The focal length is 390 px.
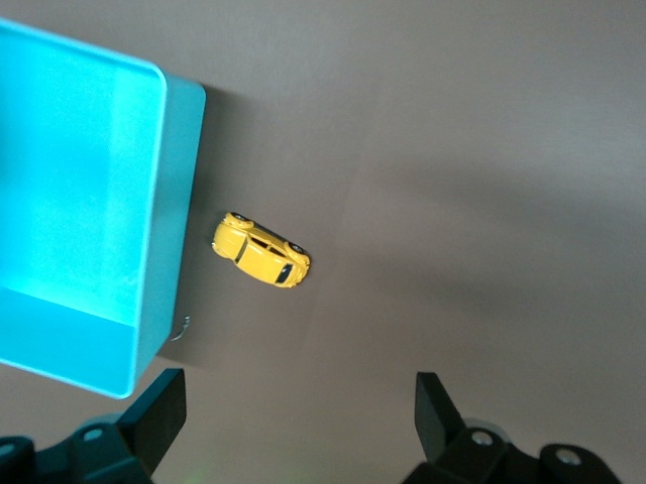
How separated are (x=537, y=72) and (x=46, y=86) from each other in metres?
0.48

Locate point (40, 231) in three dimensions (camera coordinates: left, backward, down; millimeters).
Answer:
(335, -455, -18)

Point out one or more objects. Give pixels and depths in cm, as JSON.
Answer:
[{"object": "car", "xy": [260, 251], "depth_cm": 39.6}]

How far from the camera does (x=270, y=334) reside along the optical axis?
469 millimetres

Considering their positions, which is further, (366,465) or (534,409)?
(366,465)

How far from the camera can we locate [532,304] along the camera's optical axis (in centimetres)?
42.2

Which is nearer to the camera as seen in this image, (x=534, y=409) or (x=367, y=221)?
(x=367, y=221)

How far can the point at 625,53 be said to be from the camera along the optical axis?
33.9 centimetres

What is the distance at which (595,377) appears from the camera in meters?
0.44

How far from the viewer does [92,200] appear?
0.43 meters

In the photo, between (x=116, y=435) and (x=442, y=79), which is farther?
(x=442, y=79)

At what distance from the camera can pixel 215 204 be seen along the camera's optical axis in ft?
1.39

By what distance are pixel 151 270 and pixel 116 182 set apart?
131mm

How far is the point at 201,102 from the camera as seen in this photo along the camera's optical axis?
14.87 inches

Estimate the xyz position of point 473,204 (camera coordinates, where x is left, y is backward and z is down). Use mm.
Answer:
(-149, -394, -43)

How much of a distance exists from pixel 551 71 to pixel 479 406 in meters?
0.37

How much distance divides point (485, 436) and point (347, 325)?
0.35 m

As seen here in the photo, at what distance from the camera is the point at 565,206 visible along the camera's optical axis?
38.6 centimetres
